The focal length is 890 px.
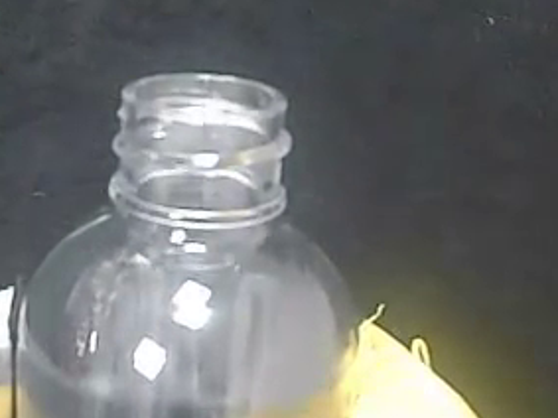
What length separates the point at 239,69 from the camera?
0.720 feet

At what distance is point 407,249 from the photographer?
0.706ft

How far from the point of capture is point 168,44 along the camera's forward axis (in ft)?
0.714

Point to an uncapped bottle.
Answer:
(196, 154)

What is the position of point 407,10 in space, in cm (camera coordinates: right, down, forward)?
(3.2, -5.0, 23.3)

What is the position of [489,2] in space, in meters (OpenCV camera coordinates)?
(0.052, -0.052, 0.238)

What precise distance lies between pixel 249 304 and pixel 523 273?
126 millimetres

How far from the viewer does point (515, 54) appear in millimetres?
235

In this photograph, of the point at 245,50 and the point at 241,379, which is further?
the point at 245,50

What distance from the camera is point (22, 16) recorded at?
212 millimetres

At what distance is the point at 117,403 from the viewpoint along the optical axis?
10.6 cm

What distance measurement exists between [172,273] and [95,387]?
0.017 meters

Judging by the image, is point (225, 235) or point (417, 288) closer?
point (225, 235)

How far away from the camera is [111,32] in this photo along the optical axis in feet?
0.707

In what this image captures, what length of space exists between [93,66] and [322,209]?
6.5 centimetres

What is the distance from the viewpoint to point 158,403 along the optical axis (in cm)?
10.5

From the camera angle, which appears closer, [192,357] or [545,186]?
[192,357]

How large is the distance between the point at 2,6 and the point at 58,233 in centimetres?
5.9
